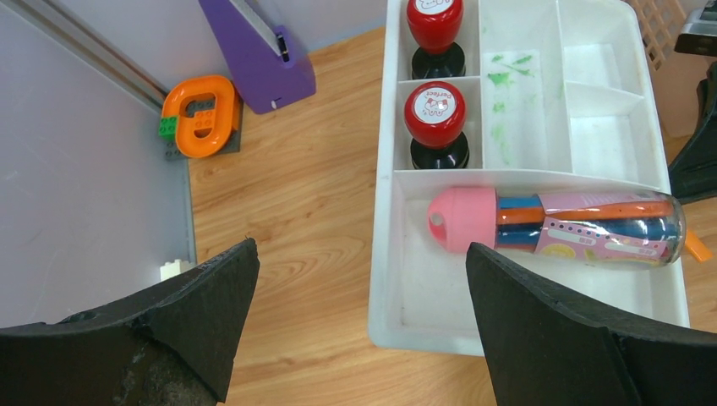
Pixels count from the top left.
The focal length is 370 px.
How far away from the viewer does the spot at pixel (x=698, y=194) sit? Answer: 29.5 cm
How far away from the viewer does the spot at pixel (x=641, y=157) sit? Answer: 23.6 cm
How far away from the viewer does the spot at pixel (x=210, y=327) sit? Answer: 10.2 cm
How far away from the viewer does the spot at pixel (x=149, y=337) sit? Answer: 7.3 cm
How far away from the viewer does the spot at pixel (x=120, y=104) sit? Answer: 52.6 cm
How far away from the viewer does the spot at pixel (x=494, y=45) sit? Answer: 28.1 cm
